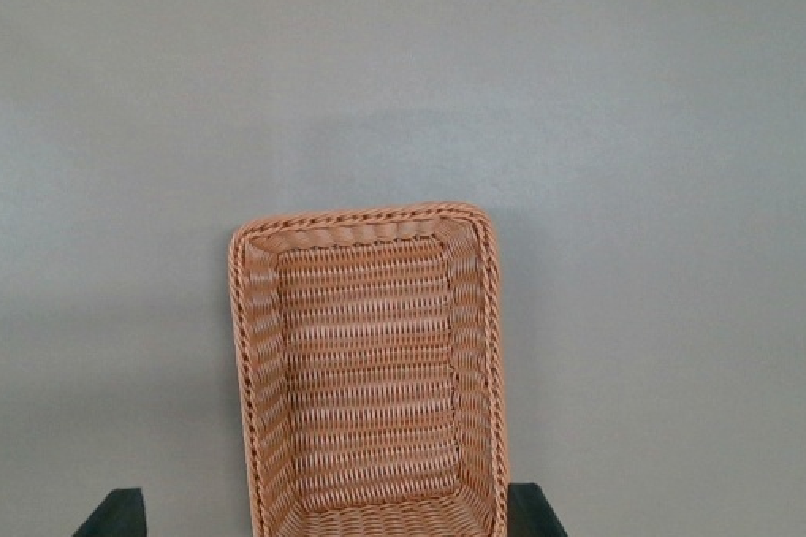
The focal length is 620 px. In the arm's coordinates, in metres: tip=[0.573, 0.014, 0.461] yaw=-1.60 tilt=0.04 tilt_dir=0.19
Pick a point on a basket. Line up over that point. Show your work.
Basket: at (483, 350)
Where the gripper would land: (357, 300)
Error right in the picture ≈ 0.117 m
Error up in the picture ≈ -0.043 m
Picture right, in the arm's axes = (cos(yaw), sin(yaw)) = (cos(-1.60), sin(-1.60)) = (-0.029, -1.000)
Picture up, in the arm's axes = (-sin(yaw), cos(yaw)) = (1.000, -0.029)
Move = error right * picture right + error up * picture up = 0.117 * (-0.029, -1.000) + (-0.043) * (1.000, -0.029) = (-0.046, -0.116) m
New position = tip + move = (0.573, 0.014) + (-0.046, -0.116) = (0.527, -0.102) m
Length of the move = sqrt((-0.046)^2 + (-0.116)^2) = 0.125 m
Lined up to begin with (within 0.02 m)? 0.125 >= 0.02, so no
